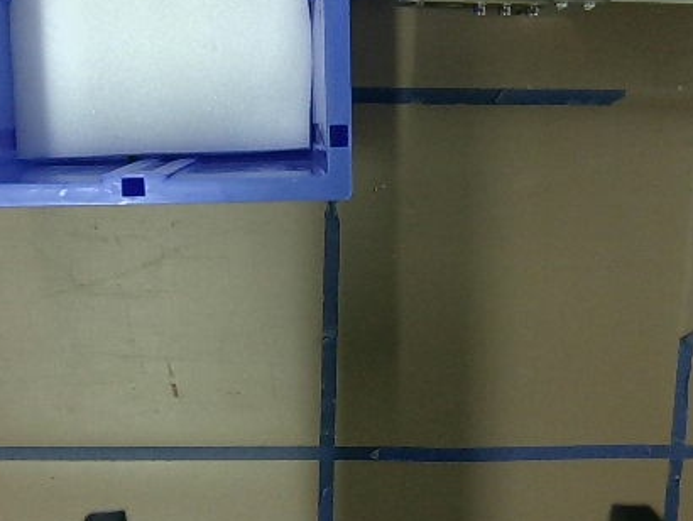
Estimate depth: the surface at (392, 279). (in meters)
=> About 0.51 m.
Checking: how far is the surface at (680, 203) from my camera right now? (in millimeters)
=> About 516 mm.
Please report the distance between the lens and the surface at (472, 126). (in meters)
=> About 0.50 m.
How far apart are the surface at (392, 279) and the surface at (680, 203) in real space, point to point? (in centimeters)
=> About 19 cm.
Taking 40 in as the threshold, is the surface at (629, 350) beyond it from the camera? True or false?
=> False.
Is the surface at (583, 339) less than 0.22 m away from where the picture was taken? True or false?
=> False.
